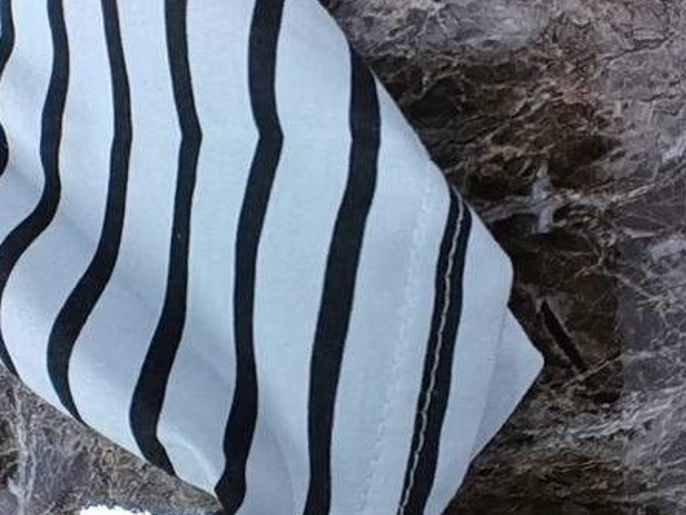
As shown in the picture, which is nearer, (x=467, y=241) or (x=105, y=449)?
(x=467, y=241)

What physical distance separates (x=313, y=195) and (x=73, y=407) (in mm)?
70

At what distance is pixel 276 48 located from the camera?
0.093 meters

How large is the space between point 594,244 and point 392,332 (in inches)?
1.76

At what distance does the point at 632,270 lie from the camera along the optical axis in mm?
95

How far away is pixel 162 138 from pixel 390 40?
0.172 ft

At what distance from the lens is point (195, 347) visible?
10.2cm

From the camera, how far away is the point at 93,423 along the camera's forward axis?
0.102 m

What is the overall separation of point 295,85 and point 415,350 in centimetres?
5.2

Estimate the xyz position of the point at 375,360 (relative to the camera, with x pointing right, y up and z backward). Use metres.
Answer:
(0.006, -0.018, -0.090)

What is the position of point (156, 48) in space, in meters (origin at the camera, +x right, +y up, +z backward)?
(-0.039, 0.045, -0.102)

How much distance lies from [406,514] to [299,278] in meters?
0.047

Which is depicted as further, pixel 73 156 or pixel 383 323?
pixel 73 156

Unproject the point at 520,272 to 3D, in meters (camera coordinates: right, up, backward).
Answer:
(0.035, -0.003, -0.100)

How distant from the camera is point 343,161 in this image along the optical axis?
0.091 m

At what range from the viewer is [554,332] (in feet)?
0.321

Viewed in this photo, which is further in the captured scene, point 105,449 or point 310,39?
point 105,449

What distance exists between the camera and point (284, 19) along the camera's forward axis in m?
0.093

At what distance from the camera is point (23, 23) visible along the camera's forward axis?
11.4 centimetres

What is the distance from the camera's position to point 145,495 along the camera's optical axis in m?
0.115
